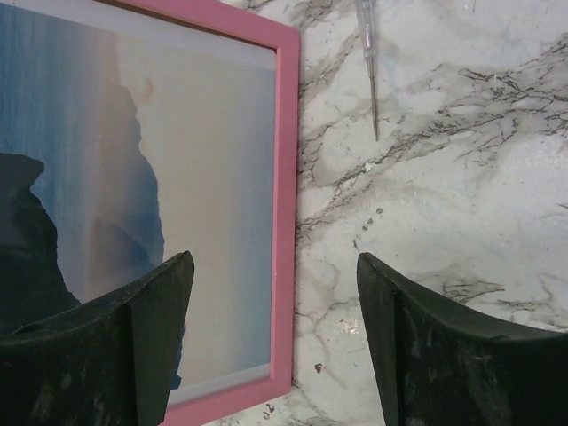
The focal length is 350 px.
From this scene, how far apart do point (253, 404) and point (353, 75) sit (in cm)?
29.8

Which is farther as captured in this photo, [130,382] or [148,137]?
[148,137]

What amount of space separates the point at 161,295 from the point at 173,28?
220mm

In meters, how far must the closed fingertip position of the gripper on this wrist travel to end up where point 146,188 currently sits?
0.142

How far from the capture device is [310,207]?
31.8cm

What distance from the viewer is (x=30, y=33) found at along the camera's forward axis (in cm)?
20.6

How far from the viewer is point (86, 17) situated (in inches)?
8.76

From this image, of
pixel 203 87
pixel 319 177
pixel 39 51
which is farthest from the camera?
pixel 319 177

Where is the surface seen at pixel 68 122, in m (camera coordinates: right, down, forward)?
(-0.139, -0.059, 0.219)

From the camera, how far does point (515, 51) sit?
0.228 metres

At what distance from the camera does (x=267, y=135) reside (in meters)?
0.302

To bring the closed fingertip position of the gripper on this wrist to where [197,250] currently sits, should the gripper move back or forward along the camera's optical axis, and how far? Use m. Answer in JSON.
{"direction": "forward", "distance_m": 0.122}

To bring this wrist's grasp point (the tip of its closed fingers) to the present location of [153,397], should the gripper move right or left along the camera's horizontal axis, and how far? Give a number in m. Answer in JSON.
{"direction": "left", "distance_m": 0.035}

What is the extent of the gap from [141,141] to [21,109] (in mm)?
69

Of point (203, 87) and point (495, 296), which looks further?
point (203, 87)

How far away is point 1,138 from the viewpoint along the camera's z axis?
0.200 m

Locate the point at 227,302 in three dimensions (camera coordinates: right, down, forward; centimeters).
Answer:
(-4.9, 7.2, 28.9)

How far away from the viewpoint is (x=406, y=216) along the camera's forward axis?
0.271 m

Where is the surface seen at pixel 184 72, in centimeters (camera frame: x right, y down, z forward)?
(-7.7, -10.7, 26.0)

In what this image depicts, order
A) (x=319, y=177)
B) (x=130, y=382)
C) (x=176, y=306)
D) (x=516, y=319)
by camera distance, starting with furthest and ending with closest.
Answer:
(x=319, y=177)
(x=516, y=319)
(x=176, y=306)
(x=130, y=382)

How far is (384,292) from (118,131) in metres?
0.211

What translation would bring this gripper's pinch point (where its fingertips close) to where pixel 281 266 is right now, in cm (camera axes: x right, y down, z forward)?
(0.1, 2.7, 16.7)

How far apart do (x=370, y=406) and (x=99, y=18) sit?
1.173 feet

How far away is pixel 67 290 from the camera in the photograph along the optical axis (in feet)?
0.728

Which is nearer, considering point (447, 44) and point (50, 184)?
point (50, 184)

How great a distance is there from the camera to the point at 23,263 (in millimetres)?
208

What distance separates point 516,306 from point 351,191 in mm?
144
